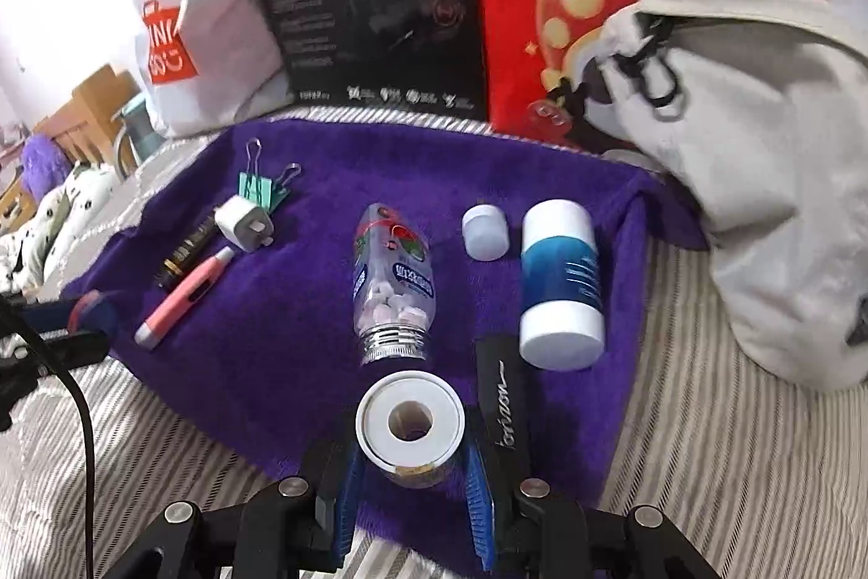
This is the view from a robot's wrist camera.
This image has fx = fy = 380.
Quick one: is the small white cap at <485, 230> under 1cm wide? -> No.
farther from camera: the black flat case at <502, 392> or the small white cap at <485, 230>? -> The small white cap.
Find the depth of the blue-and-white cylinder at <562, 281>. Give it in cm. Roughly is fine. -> Around 15cm.
